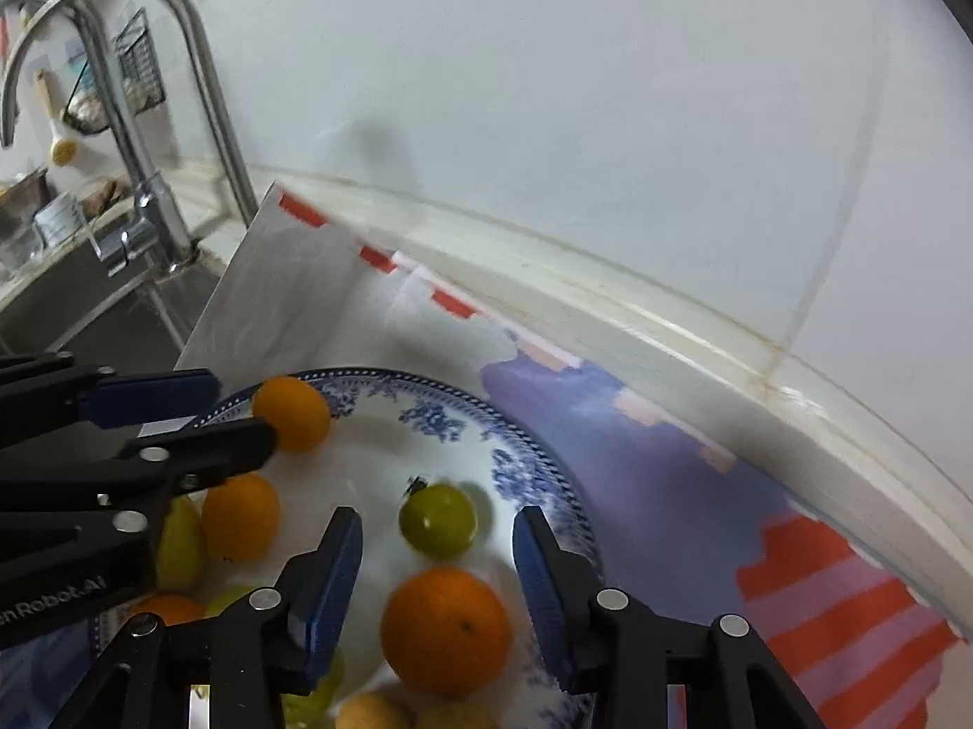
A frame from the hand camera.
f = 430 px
### What's the camera's distance to the orange fruit at pixel (444, 625)?
About 11.1 cm.

### Would you mind estimating how wide the green tomato at pixel (436, 515) is?
Around 2.8 cm, I'd say.

